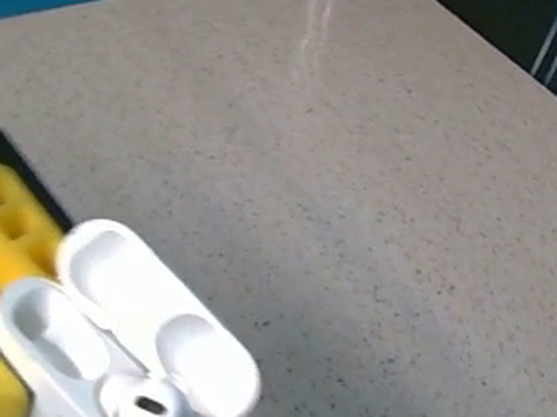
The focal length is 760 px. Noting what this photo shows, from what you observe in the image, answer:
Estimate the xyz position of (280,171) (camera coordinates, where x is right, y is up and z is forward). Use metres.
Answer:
(0.002, 0.029, 0.609)

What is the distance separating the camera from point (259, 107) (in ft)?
2.174

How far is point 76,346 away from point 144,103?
480 mm

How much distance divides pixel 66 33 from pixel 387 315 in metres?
0.394

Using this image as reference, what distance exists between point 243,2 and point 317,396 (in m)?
0.455

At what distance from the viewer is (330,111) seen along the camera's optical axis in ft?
2.208

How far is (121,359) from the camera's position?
0.183m

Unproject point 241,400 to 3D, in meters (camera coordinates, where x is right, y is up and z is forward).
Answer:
(-0.009, -0.047, 0.183)

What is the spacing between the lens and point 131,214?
55.5 cm

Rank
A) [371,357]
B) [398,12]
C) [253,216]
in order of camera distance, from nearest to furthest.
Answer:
[371,357], [253,216], [398,12]

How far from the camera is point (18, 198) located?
0.205m

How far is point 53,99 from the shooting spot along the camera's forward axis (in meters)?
0.632

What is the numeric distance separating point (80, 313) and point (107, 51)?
538mm

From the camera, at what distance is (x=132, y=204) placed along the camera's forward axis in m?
0.561

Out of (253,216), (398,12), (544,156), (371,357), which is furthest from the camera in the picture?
(398,12)

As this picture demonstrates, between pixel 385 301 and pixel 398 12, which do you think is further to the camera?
pixel 398 12

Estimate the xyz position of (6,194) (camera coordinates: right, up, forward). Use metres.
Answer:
(-0.071, 0.003, 0.204)

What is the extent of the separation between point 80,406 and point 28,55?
554 mm

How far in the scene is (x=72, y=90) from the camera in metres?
0.644

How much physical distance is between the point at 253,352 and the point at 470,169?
27.2cm

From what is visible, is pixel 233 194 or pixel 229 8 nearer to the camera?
pixel 233 194

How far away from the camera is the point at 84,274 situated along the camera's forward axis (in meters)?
0.188
